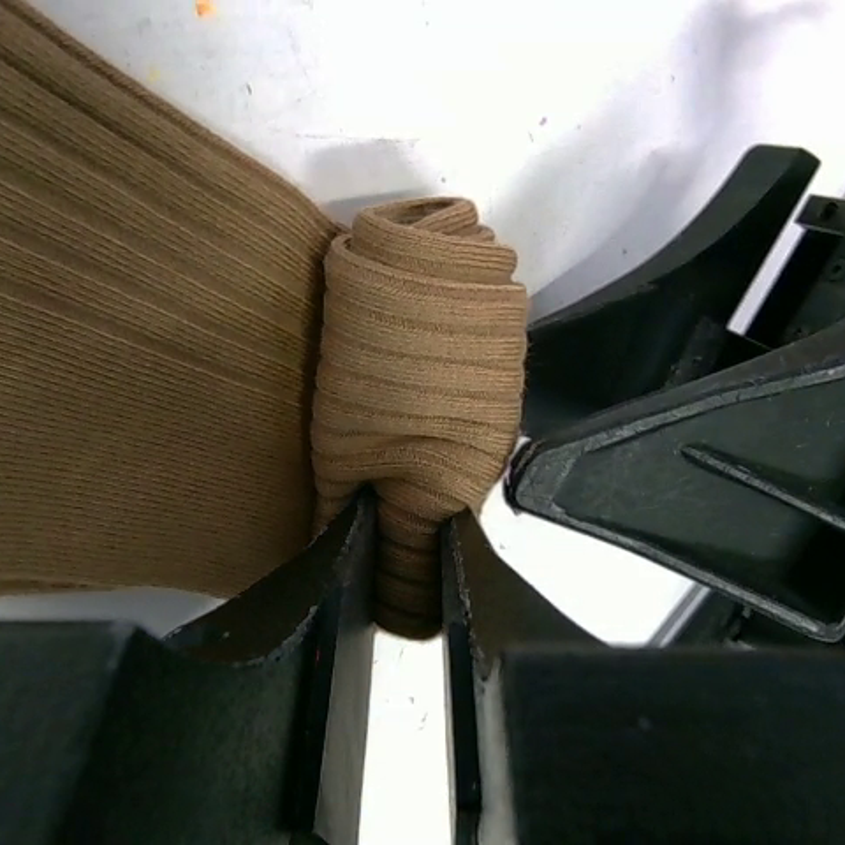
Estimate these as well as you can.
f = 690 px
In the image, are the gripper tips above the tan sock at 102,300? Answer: No.
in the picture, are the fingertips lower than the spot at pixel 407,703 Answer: No.
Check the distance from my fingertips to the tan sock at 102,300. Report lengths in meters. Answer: 0.073 m.
